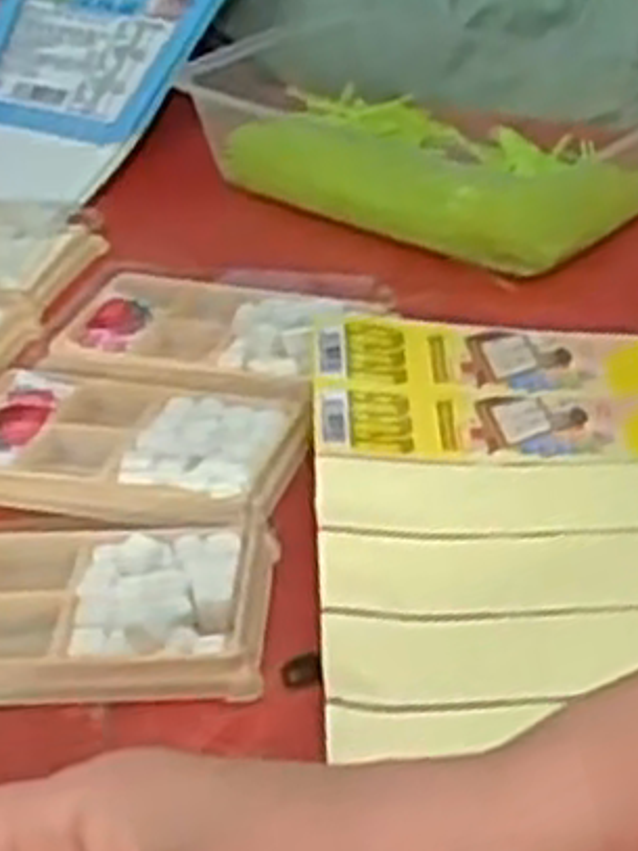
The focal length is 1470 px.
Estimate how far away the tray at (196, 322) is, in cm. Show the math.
Endpoints: (95, 290), (388, 310)
Physical size ≈ 12.3 cm
Size in pixels = √((388 − 95)² + (310 − 290)²) = 294 px
Depth = focal length × physical size / size in pixels = 1470 × 12.3 / 294 = 61.5 cm
